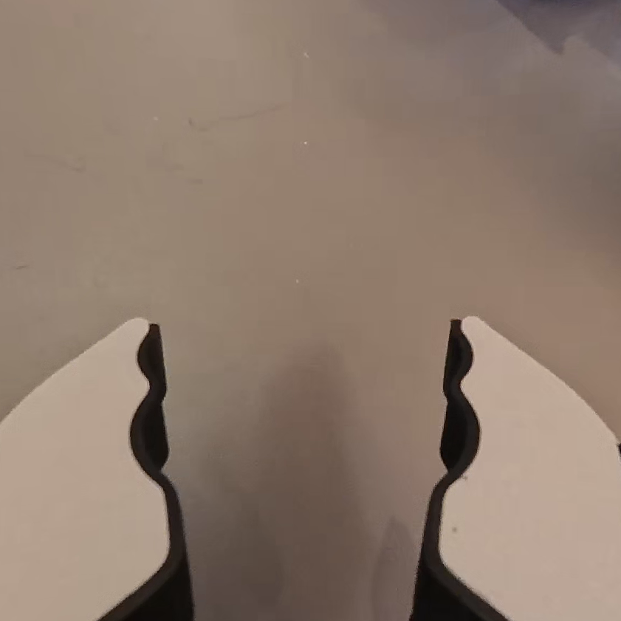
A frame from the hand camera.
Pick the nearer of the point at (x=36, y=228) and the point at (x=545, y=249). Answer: The point at (x=36, y=228).
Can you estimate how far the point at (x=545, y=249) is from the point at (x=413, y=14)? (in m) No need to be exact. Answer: ~0.15 m.
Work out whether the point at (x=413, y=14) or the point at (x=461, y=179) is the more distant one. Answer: The point at (x=413, y=14).
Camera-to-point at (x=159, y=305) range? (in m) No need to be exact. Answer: ~0.20 m.
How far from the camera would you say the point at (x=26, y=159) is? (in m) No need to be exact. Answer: ~0.22 m.
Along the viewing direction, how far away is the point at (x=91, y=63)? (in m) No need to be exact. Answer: ~0.25 m.
